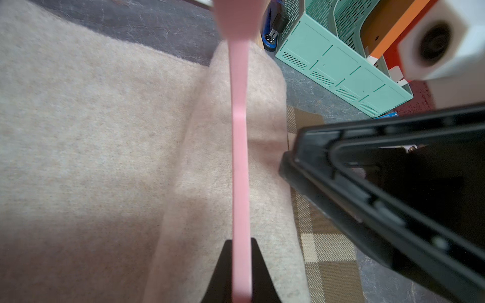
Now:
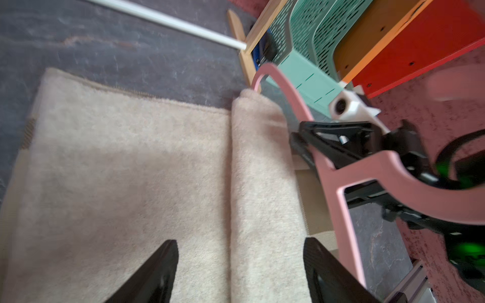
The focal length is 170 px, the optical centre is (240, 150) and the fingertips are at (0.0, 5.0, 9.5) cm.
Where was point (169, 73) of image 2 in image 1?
[159, 32]
